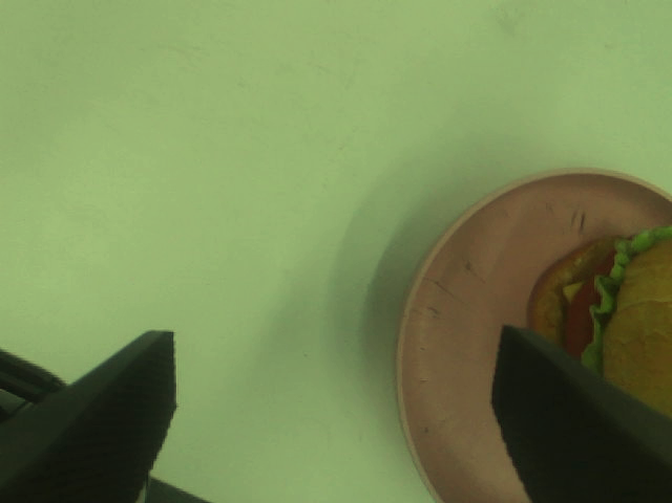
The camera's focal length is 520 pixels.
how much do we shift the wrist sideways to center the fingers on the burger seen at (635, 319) right 12.7 cm
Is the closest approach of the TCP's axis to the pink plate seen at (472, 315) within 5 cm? no
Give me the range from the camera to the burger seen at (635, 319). around 22.2 cm
